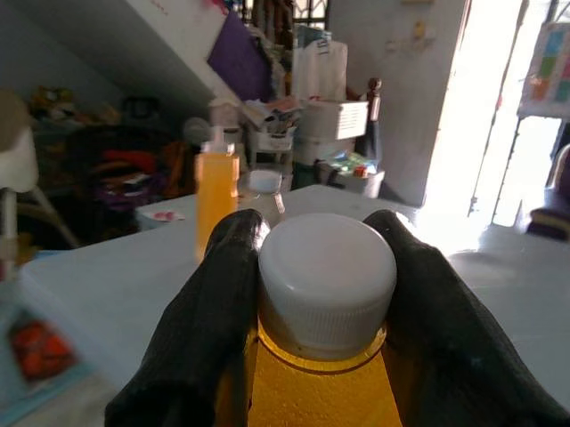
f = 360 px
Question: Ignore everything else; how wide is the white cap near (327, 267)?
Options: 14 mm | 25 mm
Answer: 25 mm

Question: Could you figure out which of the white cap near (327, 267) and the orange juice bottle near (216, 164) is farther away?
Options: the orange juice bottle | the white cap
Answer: the orange juice bottle

